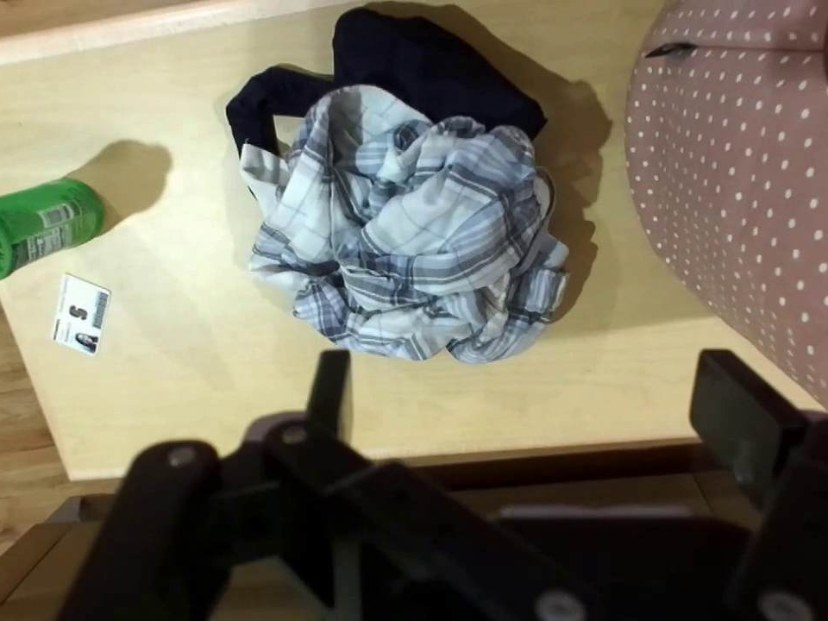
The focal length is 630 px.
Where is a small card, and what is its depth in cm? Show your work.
Location: (82, 314)
Endpoints: (55, 310), (103, 320)
Span in the image = √((103 - 55)² + (320 - 310)²) = 49 px
Actual span ≈ 5.5 cm
Distance = focal length · actual span / span in the image = 630 · 5.5 / 49 = 70.7 cm
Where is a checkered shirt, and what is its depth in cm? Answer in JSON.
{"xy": [412, 233], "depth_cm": 49.8}
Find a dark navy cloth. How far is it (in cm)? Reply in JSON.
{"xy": [421, 69], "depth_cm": 50.9}
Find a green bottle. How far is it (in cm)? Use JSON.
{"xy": [28, 228], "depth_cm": 54.3}
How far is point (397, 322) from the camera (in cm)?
54.1
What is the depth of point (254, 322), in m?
0.68
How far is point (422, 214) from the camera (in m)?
0.48
